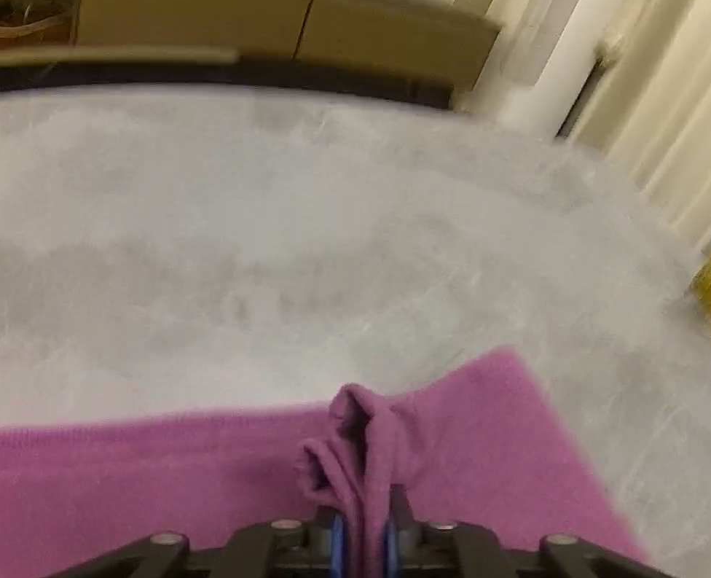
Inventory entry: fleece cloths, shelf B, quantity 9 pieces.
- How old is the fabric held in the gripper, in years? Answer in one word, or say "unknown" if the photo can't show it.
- Unknown
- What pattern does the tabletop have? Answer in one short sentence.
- It has a mottled, marble-like pattern in grey and white.
- What's the depth of the purple garment at column 55, row 501 in this frame, in inches? Tell me briefly.
- Estimated at 5.1 in.
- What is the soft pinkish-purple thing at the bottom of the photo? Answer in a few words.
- A piece of fabric
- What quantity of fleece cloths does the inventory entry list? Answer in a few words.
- 9 pieces
